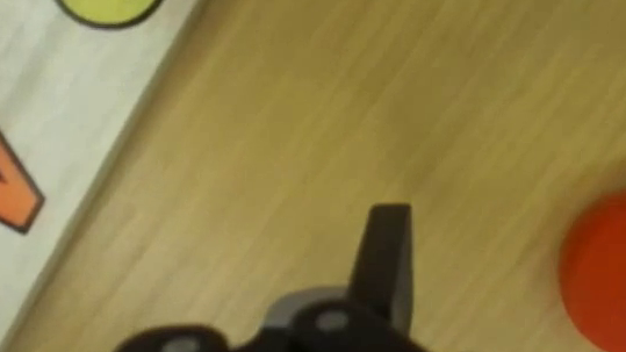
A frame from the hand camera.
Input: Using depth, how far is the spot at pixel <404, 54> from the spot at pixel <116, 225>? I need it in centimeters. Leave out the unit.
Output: 7.0
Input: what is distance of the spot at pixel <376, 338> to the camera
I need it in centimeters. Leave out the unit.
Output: 11.3
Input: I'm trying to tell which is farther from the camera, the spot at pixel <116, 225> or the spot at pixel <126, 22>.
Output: spot at pixel <116, 225>
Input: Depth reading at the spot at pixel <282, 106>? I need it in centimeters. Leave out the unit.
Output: 17.6
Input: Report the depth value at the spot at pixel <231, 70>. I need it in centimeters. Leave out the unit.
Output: 17.5
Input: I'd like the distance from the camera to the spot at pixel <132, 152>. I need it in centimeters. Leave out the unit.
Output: 18.3
